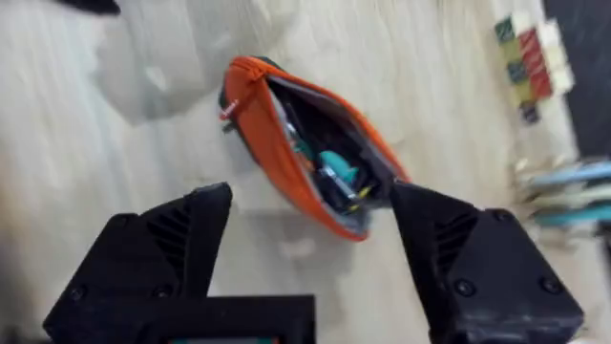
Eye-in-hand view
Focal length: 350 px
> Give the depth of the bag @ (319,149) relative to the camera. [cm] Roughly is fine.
approximately 39 cm
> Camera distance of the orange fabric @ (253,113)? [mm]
approximately 339 mm
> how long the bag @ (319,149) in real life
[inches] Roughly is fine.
approximately 9 in
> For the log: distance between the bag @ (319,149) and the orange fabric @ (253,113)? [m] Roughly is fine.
approximately 0.09 m
